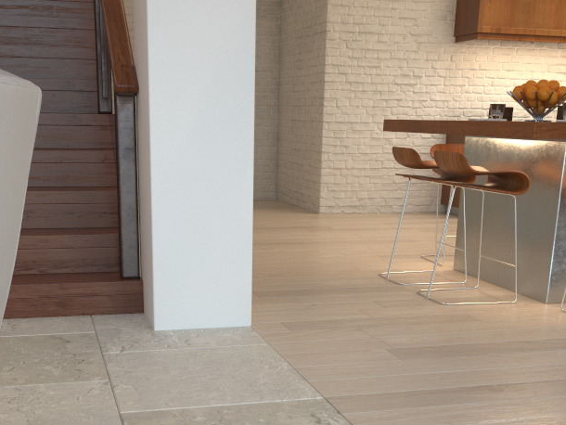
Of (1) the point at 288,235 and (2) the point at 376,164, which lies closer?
(1) the point at 288,235

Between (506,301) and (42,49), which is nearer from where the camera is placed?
(506,301)

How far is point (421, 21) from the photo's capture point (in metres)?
8.37

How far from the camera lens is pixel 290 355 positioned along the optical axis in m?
3.21

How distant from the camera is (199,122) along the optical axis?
3.52 meters

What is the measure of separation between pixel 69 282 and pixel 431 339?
169 cm

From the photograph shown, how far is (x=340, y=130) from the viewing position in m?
8.25

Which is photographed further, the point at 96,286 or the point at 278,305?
the point at 278,305

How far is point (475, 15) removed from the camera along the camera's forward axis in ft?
26.5

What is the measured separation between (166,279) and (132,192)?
0.54 metres

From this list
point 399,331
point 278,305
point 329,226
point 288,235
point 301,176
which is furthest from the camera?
point 301,176

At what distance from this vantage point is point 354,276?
195 inches

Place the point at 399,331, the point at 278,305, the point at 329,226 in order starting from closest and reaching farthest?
the point at 399,331, the point at 278,305, the point at 329,226

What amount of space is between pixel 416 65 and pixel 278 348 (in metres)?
5.61

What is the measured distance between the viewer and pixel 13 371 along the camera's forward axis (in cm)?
291

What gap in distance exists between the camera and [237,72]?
3.54m

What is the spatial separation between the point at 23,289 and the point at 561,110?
287cm

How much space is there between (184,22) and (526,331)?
2004mm

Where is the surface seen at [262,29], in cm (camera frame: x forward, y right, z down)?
(950, -24, -198)

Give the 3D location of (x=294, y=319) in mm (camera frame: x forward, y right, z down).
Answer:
(3823, 56, 505)

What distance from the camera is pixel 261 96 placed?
31.4 feet

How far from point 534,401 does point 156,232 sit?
1.70 meters

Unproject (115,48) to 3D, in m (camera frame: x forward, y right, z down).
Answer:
(3.90, -0.77, -0.74)
